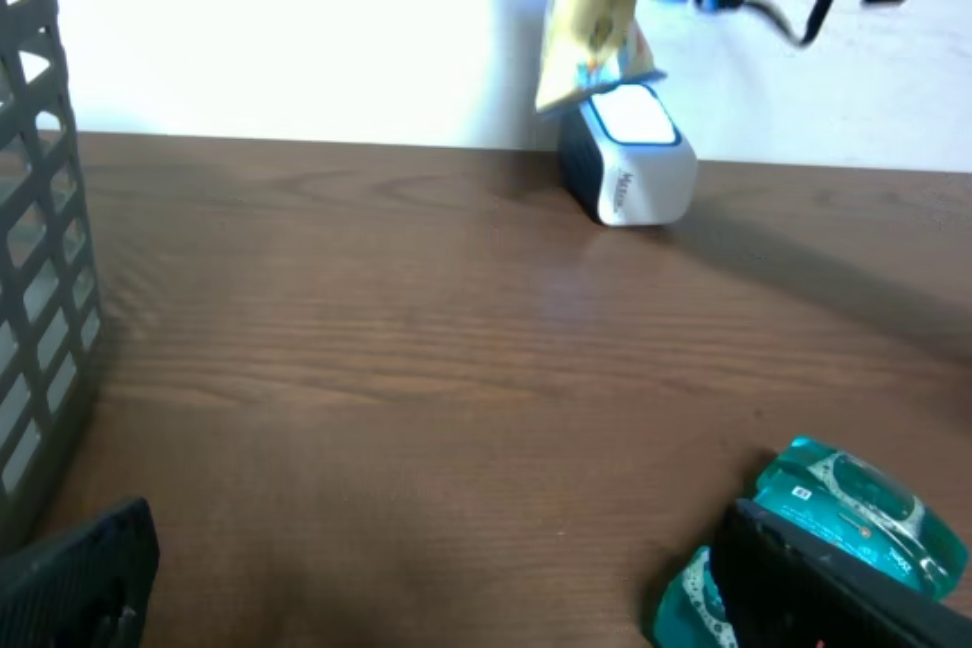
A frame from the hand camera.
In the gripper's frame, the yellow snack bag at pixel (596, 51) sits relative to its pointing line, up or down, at 66 mm up.
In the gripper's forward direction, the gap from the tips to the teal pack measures 90 mm.
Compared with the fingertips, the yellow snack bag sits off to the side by 104 mm right.
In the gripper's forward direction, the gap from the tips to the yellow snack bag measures 332 mm.
